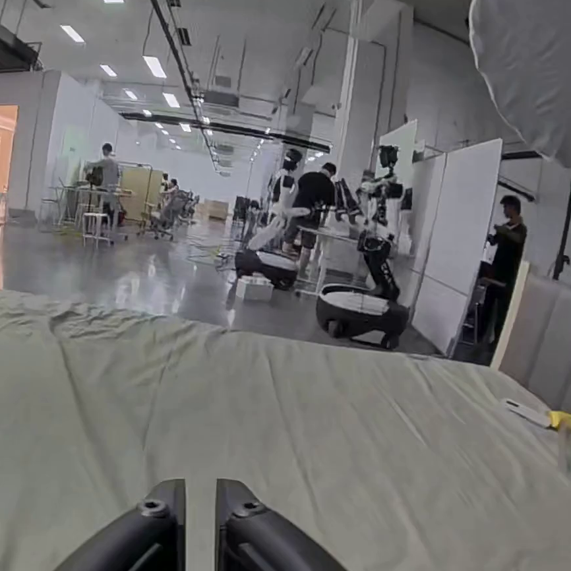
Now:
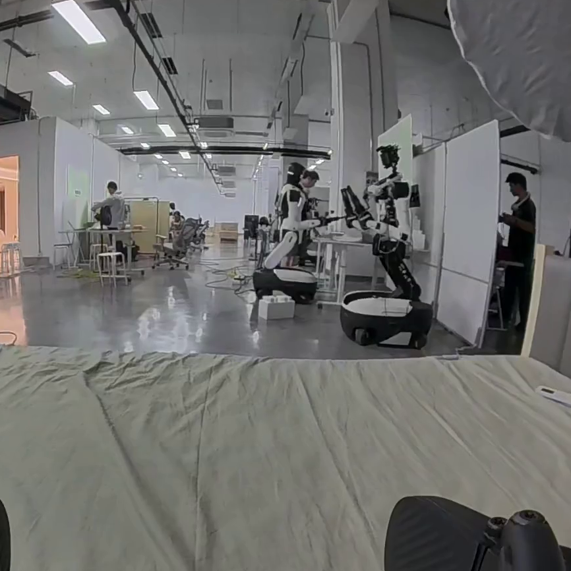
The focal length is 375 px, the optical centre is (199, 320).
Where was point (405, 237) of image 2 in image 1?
[392, 237]
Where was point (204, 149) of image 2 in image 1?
[205, 124]
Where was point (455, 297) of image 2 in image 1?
[433, 305]
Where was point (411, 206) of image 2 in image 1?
[403, 208]
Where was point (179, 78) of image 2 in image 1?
[191, 50]
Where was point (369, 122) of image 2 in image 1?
[374, 122]
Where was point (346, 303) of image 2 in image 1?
[324, 294]
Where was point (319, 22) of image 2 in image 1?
[341, 16]
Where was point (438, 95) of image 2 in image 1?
[447, 108]
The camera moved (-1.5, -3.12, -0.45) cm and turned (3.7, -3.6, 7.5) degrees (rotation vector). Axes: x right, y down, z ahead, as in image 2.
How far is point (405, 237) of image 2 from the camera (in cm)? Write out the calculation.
Same point in image 1: (392, 237)
Lens distortion: too large to triangulate
Estimated depth ≈ 237.6 cm
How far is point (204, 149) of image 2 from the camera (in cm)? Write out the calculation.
Same point in image 1: (205, 124)
Lens distortion: too large to triangulate
Estimated depth ≈ 697.7 cm
